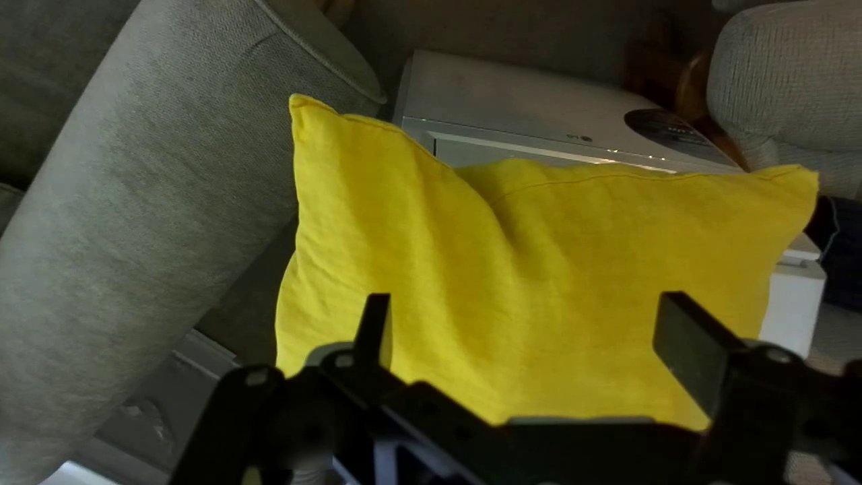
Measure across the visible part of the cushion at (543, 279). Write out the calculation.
Real size: about 34.4 cm
Opposite edges: (295, 244), (765, 312)
Apparent size = sqrt((765 - 295)^2 + (312 - 244)^2) = 475 px
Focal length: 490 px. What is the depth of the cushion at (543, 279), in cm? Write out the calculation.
Depth = focal length * real size / apparent size = 490 * 34.4 / 475 = 35.5 cm
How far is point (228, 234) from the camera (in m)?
0.596
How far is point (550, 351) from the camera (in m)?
0.319
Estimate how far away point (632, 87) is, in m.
1.168
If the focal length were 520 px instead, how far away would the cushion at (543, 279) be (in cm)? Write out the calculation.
Depth = focal length * real size / apparent size = 520 * 34.4 / 475 = 37.7 cm
